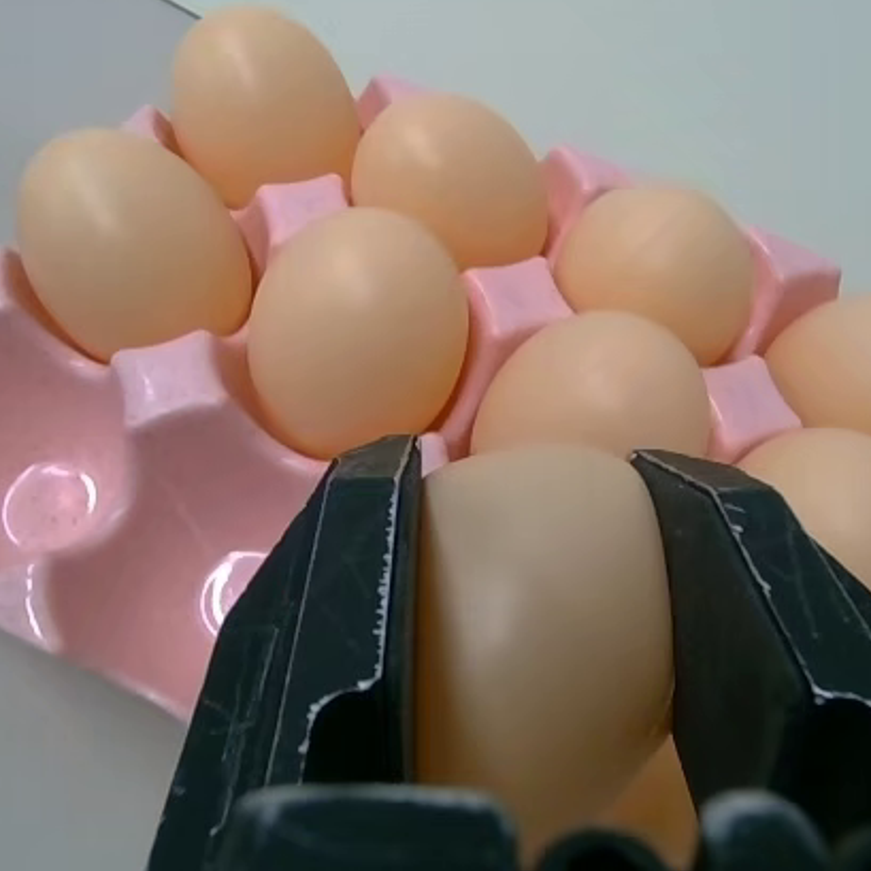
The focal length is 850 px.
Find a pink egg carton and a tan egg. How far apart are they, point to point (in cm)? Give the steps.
Pink egg carton: pixel (96, 507), depth ≈ 15.6 cm
Tan egg: pixel (441, 160), depth ≈ 16.6 cm
Difference in the image plane ≈ 9.3 cm
Depth difference = 16.6 - 15.6 = 1.0 cm
Total distance = √(difference in the image plane² + depth difference²) = √(9.3² + 1.0²) = 9.4 cm
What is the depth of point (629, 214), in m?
0.165
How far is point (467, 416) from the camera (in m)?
0.153
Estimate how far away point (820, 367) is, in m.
0.163
